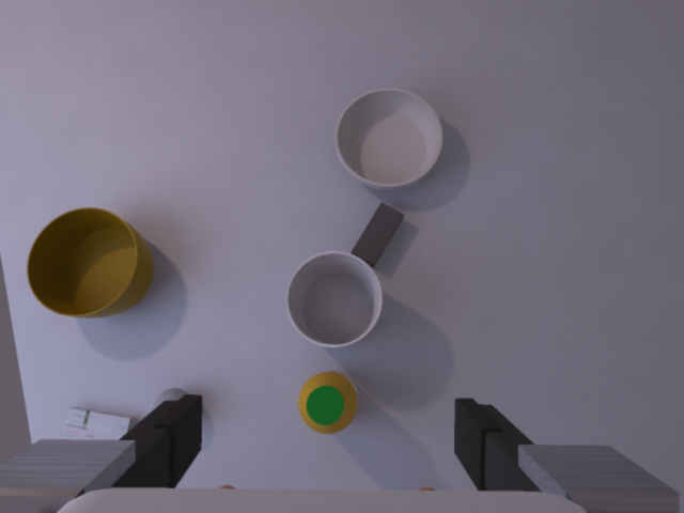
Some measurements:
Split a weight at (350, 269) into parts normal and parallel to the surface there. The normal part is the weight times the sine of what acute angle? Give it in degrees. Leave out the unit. 5
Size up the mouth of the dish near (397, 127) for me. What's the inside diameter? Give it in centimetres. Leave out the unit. 11.0
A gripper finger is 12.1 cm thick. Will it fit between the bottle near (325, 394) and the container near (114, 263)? Yes.
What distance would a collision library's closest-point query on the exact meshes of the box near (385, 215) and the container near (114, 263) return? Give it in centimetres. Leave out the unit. 21.1
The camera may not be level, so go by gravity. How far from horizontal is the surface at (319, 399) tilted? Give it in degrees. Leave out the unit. 0
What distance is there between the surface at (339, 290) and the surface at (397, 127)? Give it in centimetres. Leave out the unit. 19.8
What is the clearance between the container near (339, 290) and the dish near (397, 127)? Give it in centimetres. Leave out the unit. 8.9
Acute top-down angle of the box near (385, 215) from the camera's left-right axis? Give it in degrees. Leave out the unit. 59
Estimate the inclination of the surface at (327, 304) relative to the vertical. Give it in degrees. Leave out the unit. 90
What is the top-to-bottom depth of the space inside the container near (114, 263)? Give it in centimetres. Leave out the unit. 4.9
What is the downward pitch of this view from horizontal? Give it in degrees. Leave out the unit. 76
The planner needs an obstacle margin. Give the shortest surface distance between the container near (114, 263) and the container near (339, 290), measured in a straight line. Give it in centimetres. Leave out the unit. 15.5
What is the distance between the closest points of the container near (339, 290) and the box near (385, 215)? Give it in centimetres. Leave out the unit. 1.5
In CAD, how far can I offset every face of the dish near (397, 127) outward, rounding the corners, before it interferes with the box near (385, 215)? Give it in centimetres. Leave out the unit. 1.4
